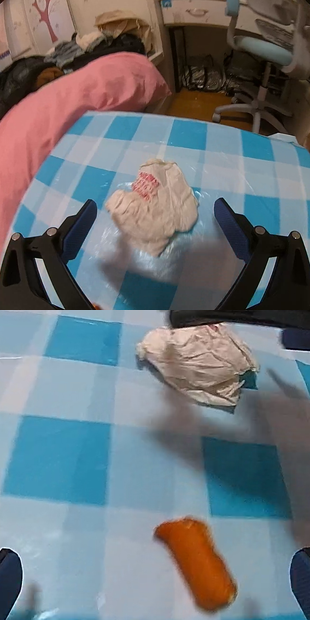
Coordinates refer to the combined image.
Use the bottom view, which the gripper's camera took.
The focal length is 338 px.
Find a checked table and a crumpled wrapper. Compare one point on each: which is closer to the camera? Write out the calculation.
Checked table: pixel (58, 458), depth ≈ 17.8 cm
Crumpled wrapper: pixel (197, 364), depth ≈ 22.0 cm
Compare the depths: 17.8 < 22.0
Closer to the camera: checked table
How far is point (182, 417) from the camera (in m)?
0.217
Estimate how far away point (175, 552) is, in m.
0.152
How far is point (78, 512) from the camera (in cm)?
16.3
